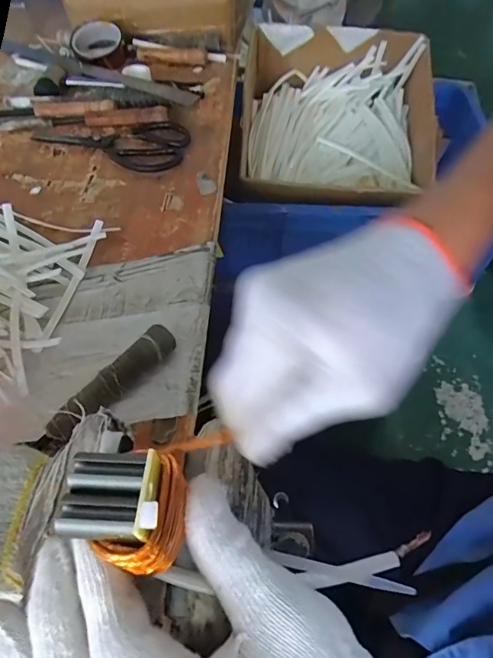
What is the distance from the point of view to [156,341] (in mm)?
394

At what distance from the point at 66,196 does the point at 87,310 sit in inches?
8.27

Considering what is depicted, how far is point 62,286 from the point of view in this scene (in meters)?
0.468

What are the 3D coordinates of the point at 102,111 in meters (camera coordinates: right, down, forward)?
(-0.225, -0.341, 0.678)

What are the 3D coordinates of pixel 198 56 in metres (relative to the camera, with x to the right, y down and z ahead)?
(-0.089, -0.508, 0.808)

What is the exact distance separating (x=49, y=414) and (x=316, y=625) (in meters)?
0.289

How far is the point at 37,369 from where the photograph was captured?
40.3 cm

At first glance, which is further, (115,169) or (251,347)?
(115,169)

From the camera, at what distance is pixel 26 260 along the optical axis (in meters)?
0.466

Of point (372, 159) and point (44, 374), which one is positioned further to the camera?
point (372, 159)

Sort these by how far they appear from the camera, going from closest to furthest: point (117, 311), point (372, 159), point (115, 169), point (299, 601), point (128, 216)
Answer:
point (299, 601) → point (117, 311) → point (128, 216) → point (115, 169) → point (372, 159)

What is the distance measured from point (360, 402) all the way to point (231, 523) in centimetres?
8.0

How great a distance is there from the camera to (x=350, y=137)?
87.3 cm

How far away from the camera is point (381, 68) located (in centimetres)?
92.4

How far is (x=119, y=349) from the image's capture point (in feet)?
1.381

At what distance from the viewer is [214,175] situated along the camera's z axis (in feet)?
1.968

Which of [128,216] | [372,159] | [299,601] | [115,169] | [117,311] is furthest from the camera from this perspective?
[372,159]

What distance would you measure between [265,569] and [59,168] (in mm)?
610

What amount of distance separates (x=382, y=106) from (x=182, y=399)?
2.582 ft

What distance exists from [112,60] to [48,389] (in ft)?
2.293

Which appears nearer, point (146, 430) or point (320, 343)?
point (320, 343)

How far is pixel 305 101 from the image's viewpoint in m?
0.943

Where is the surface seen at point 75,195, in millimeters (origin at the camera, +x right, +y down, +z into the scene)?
(-227, -176, 574)
